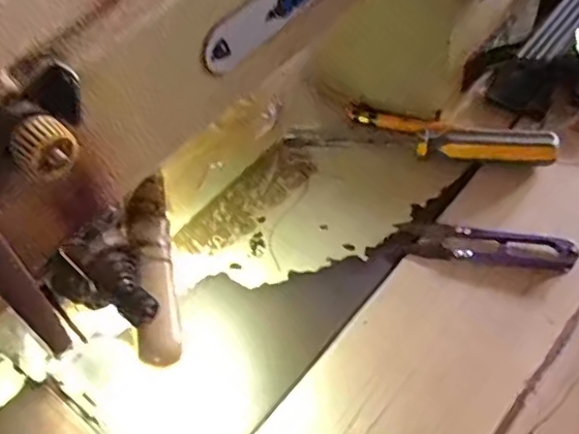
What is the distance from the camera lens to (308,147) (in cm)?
42.6

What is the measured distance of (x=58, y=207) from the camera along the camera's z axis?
195 mm

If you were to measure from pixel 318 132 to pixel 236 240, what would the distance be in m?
0.100

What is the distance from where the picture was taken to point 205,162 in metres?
0.426

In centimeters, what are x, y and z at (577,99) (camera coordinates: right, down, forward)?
(19.1, -7.8, 42.0)

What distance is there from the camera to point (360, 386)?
323 millimetres

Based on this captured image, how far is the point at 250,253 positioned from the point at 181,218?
0.054 meters

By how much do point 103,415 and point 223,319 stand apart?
0.268 feet

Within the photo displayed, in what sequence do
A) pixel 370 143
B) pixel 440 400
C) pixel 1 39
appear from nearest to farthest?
pixel 1 39 < pixel 440 400 < pixel 370 143

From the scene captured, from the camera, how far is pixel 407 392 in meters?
0.318

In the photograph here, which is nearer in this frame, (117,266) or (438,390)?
(117,266)

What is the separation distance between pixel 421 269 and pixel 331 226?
61mm

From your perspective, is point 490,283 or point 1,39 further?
point 490,283

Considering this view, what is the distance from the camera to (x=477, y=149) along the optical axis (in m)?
0.399

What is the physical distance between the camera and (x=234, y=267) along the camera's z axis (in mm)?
376

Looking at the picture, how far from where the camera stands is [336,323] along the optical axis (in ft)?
1.160

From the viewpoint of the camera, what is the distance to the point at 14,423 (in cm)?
33.0

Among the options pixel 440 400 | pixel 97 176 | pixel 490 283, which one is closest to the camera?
pixel 97 176

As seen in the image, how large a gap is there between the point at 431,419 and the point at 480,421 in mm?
24

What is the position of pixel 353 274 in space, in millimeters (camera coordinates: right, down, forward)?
(38, 34, 370)

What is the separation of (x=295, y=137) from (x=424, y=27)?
110mm

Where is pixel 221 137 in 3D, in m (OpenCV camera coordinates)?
(-0.048, -0.056, 0.437)

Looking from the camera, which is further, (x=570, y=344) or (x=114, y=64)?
(x=570, y=344)
